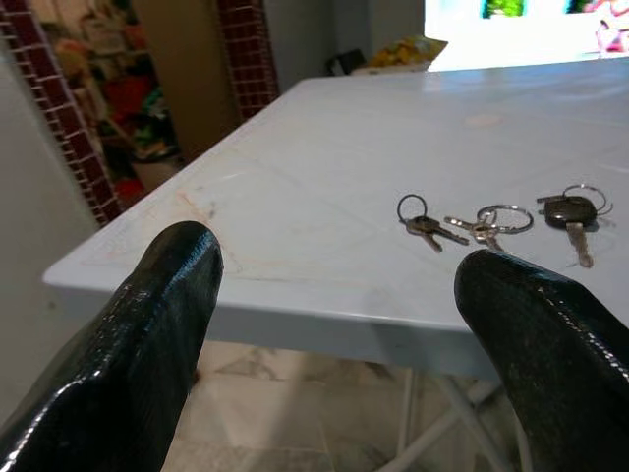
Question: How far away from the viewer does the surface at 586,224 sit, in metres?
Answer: ~0.308 m

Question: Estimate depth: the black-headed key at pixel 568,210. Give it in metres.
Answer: ~0.313 m

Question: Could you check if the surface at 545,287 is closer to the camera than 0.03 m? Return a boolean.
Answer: false

